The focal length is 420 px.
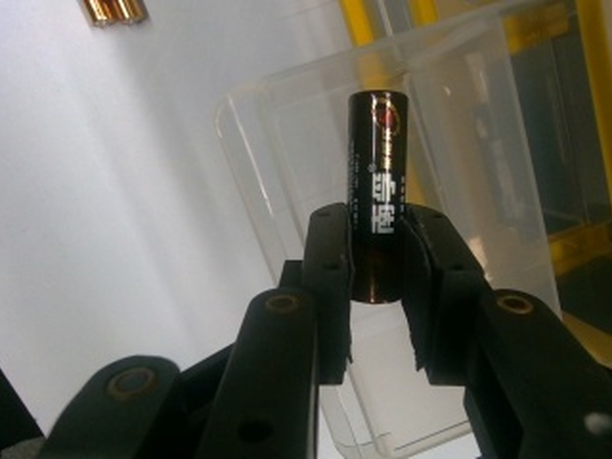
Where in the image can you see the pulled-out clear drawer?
(301,134)

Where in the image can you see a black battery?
(377, 192)

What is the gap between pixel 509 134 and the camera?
0.187 metres

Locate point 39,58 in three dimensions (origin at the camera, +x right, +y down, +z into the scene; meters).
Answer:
(-0.166, -0.107, 0.274)

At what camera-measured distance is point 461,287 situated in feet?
0.240

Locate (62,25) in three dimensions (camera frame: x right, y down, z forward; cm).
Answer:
(-15.1, -12.7, 27.1)

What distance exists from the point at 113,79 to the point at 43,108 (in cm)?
4.8

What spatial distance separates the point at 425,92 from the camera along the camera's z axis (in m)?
0.185

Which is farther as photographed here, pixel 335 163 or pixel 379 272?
pixel 335 163

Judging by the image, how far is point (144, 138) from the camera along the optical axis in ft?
0.950

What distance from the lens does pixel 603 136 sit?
0.104 metres

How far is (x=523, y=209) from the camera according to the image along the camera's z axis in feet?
0.643

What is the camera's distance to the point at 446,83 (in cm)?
18.1

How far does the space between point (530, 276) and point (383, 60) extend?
0.510ft

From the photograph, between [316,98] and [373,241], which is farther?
[316,98]

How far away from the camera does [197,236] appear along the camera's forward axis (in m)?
0.306

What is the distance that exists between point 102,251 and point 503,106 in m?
0.270

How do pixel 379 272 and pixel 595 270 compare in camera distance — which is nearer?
pixel 379 272

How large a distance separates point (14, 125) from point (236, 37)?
0.152 m
